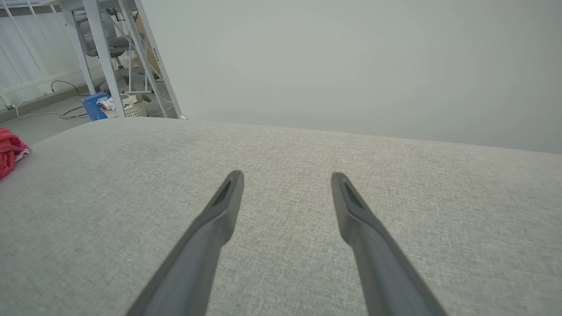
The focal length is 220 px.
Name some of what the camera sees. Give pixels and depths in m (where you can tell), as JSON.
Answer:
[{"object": "cushion stand white frame legs", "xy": [100, 55]}, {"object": "garment", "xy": [3, 151]}, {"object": "blue box", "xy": [94, 106], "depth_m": 1.404}, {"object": "basket", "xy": [131, 112]}]

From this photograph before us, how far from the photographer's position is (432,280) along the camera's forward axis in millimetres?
119

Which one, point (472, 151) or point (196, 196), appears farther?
point (472, 151)

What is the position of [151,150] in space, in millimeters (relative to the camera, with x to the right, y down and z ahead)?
(-169, -10, 286)

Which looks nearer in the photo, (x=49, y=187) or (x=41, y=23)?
(x=49, y=187)

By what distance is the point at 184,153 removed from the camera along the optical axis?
0.269m

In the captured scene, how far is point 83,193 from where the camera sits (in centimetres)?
22.0

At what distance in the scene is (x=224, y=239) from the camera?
0.079 meters

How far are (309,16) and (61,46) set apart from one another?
3.162 m

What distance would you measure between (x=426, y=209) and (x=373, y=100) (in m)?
0.343

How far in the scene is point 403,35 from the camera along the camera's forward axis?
0.374m

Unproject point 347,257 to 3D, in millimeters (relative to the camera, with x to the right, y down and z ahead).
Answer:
(41, 61, 136)

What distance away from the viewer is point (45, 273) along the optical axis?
5.75 inches

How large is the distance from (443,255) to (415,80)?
0.371m

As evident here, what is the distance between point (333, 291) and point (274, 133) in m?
0.224

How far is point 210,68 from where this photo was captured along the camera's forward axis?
589 millimetres

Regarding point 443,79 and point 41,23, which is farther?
point 41,23

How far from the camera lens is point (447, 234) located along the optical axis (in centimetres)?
14.3
